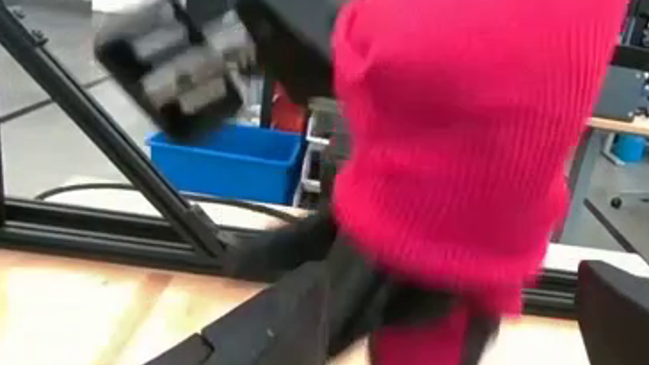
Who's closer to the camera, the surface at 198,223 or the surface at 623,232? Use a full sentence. Comparing the surface at 198,223 and the surface at 623,232, the smaller distance from the camera belongs to the surface at 198,223.
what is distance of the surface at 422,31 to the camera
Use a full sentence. The surface at 422,31 appears at a camera distance of 11.8 centimetres.
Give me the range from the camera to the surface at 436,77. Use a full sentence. The surface at 436,77 appears at a camera distance of 12.0 centimetres.
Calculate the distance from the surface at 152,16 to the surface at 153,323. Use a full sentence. As the crow flies, the surface at 152,16 to the surface at 153,323 is 33.6 centimetres.
